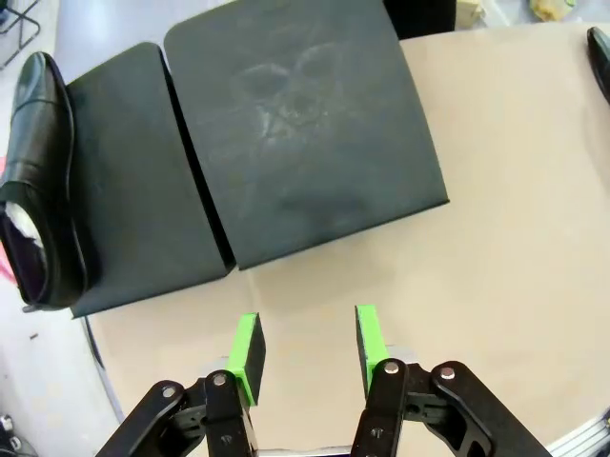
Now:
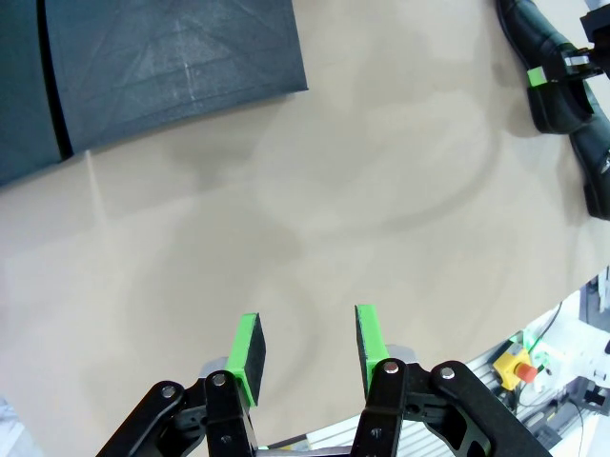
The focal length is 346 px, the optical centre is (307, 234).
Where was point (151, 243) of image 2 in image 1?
[307, 338]
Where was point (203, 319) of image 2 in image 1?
[353, 401]
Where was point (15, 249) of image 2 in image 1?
[172, 339]
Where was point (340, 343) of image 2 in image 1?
hidden
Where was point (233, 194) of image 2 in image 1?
[382, 293]
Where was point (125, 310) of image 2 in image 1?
[281, 394]
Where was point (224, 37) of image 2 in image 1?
[368, 159]
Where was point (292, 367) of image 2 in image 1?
[428, 439]
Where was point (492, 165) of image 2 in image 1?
[606, 235]
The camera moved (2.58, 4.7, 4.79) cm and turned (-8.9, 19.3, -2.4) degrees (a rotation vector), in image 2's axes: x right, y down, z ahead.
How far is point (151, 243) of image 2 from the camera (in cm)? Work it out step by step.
Same point in image 1: (307, 338)
Lens distortion: too large to triangulate
Depth by eye ≈ 32.7 cm
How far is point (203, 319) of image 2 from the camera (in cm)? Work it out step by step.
Same point in image 1: (353, 401)
Lens distortion: too large to triangulate
Depth by eye ≈ 35.0 cm
